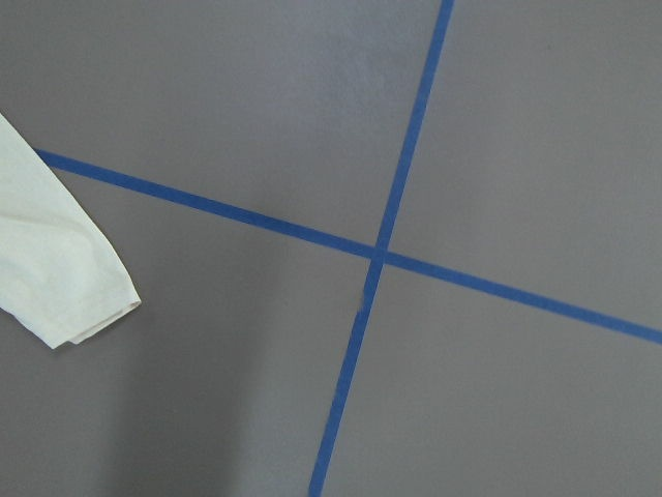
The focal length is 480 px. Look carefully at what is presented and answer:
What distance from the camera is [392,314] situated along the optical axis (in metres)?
0.367

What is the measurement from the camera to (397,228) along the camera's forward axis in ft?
1.224

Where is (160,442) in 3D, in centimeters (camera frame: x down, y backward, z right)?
(14.1, -34.6, -12.4)

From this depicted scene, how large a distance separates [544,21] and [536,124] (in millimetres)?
90

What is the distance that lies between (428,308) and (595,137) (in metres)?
0.198

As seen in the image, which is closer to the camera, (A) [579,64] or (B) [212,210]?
(B) [212,210]

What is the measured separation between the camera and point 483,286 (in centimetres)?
37.5

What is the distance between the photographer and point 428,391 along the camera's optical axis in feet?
1.195

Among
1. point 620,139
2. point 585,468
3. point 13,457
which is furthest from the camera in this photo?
point 620,139

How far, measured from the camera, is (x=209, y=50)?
0.373 meters

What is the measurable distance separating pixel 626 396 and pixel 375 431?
201 mm

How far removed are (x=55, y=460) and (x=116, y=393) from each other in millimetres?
61

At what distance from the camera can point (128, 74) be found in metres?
0.366

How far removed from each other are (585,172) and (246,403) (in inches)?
12.75

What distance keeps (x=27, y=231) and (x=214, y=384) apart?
0.178 meters

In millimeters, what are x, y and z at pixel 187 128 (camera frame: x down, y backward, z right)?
(-90, -366, -111)

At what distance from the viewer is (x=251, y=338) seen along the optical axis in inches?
14.06

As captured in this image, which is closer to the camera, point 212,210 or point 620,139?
point 212,210

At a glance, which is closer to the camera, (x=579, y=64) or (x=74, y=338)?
(x=74, y=338)

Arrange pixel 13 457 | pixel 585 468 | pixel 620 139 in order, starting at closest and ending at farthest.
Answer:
1. pixel 13 457
2. pixel 585 468
3. pixel 620 139

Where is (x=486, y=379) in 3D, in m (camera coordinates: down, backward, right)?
(0.102, -0.369, 0.119)

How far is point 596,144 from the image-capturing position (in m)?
0.392

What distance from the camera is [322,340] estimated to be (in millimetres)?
361
